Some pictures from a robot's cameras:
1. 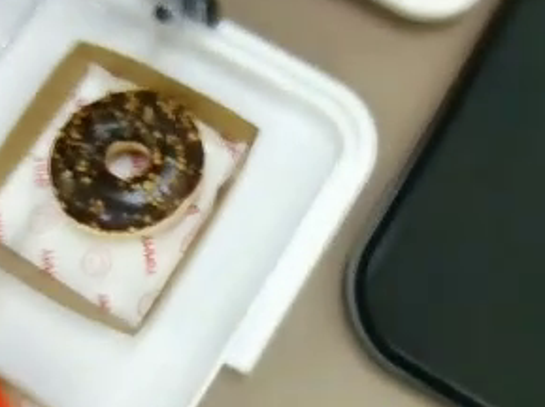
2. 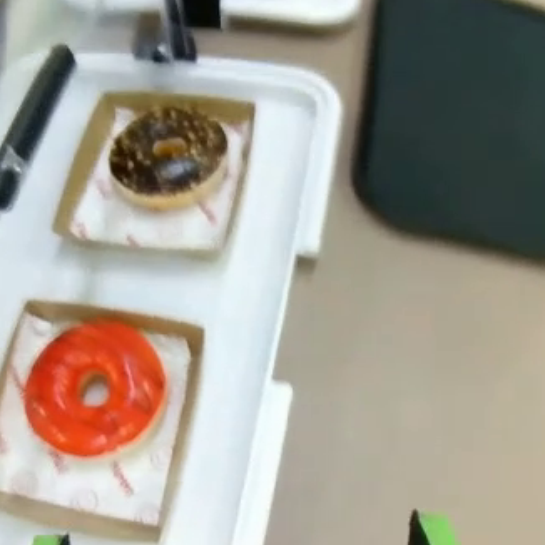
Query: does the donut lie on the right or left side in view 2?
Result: left
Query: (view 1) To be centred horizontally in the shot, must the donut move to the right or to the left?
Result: right
